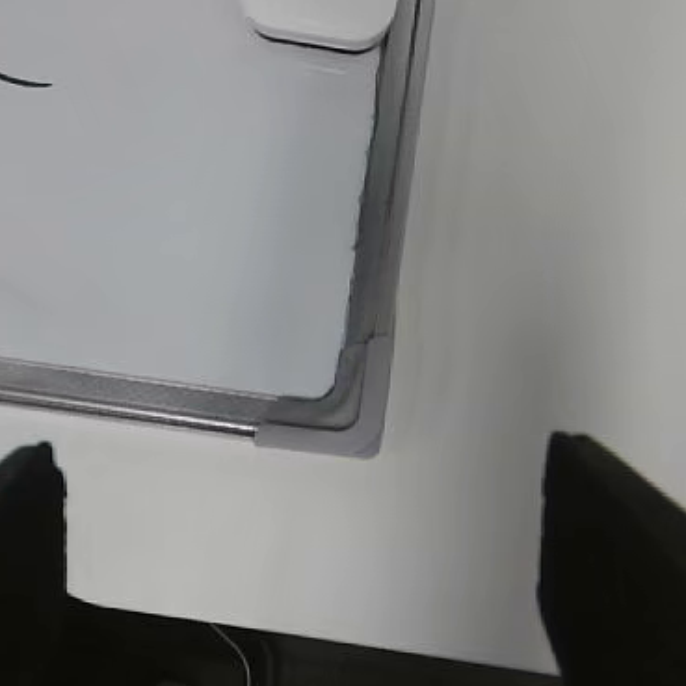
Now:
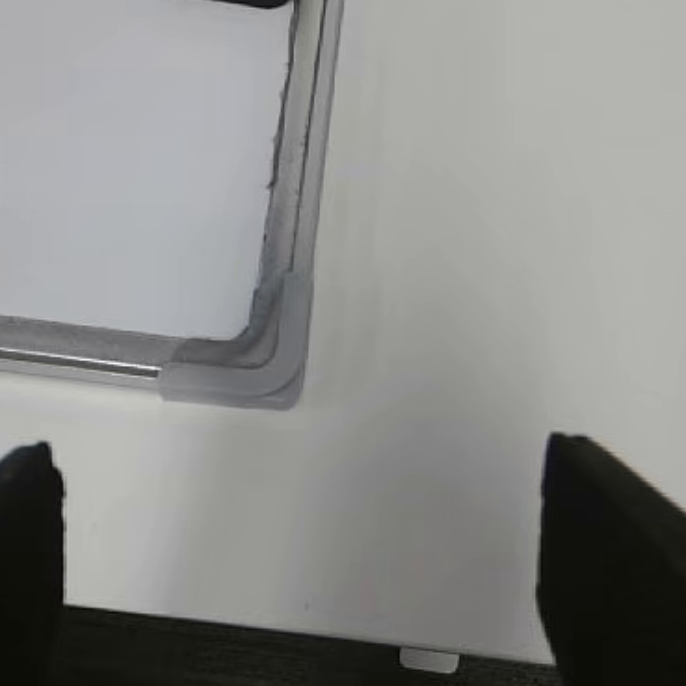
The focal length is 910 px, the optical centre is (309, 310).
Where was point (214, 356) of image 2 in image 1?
[303, 415]
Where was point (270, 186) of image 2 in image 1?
[355, 247]
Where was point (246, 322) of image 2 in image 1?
[332, 382]
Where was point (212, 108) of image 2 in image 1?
[299, 164]
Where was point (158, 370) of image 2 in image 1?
[255, 431]
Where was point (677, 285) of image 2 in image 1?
out of view
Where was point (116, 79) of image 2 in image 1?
[207, 134]
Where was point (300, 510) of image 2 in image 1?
[377, 549]
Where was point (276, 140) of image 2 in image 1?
[358, 195]
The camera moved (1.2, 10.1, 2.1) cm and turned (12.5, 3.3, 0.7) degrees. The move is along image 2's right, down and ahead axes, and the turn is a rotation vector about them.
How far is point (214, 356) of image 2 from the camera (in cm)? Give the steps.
Same point in image 1: (303, 415)
Lens distortion: small
With the camera's turn undone = (303, 415) rotated by (-12.5, -3.3, -0.7) degrees = (251, 626)
Parallax in y = 626 - 356 = 270 px
Pixels from centre = 626 - 310 = 316 px
Depth = (focal length * move down - pixels from centre * move ahead) / parallax = (910 * 10.1 - 316 * 2.1) / 270 = (9191 - 663.6) / 270 = 8527.4 / 270 = 31.6 cm
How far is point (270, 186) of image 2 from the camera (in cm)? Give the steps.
Same point in image 1: (355, 247)
Lens distortion: small
With the camera's turn undone = (355, 247) rotated by (-12.5, -3.3, -0.7) degrees = (303, 446)
Parallax in y = 446 - 186 = 260 px
Pixels from centre = 446 - 310 = 136 px
Depth = (focal length * move down - pixels from centre * move ahead) / parallax = (910 * 10.1 - 136 * 2.1) / 260 = (9191 - 285.6) / 260 = 8905.4 / 260 = 34.3 cm
